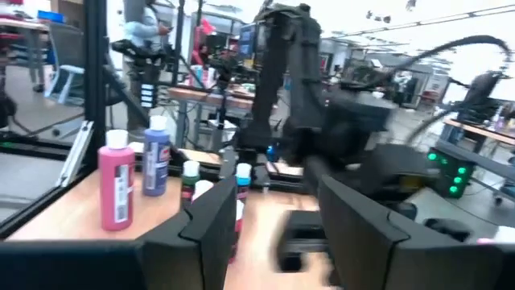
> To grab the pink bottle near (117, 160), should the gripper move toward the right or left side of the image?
Left
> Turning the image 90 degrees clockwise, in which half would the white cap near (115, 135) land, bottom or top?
Top
